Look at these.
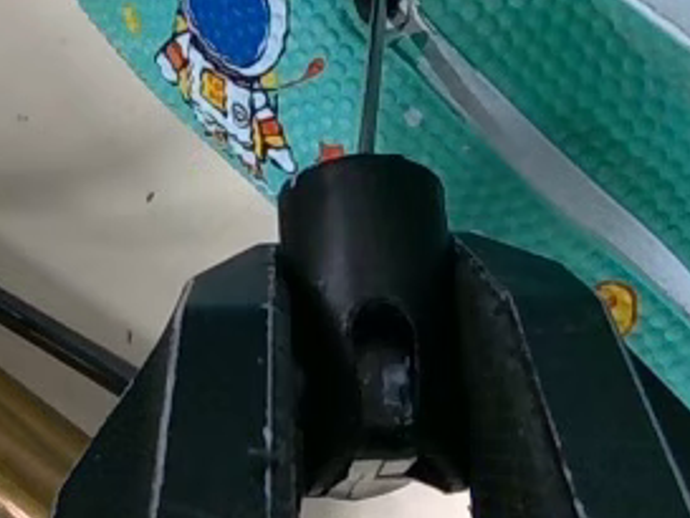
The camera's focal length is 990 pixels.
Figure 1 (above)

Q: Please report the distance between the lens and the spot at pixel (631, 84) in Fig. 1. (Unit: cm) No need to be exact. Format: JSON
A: {"estimate_cm": 11}
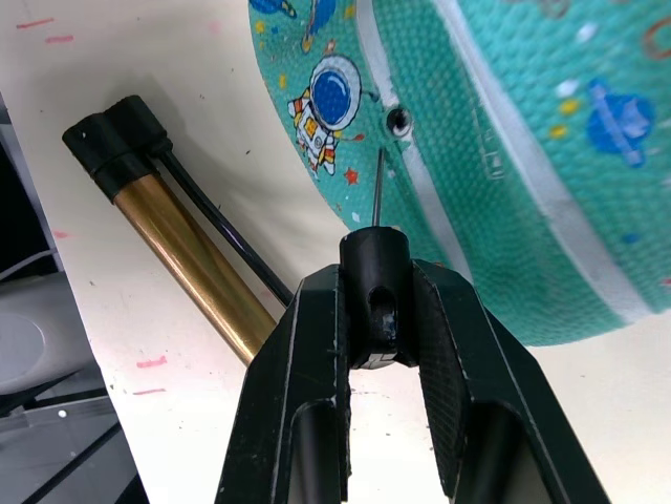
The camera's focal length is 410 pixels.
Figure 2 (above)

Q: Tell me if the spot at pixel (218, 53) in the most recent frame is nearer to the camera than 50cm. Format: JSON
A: {"estimate": true}
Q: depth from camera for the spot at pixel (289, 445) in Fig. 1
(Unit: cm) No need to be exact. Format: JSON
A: {"estimate_cm": 7}
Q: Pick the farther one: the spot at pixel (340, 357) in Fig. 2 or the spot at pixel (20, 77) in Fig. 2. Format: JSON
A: {"estimate": "spot at pixel (20, 77) in Fig. 2"}
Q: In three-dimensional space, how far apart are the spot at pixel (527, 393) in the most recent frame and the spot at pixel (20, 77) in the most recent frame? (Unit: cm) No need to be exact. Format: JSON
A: {"estimate_cm": 29}
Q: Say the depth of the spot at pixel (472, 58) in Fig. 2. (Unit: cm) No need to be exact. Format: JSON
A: {"estimate_cm": 8}
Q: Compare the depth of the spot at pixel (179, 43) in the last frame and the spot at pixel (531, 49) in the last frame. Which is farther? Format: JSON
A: {"estimate": "spot at pixel (179, 43) in the last frame"}
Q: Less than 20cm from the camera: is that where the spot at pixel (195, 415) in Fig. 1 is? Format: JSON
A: {"estimate": true}
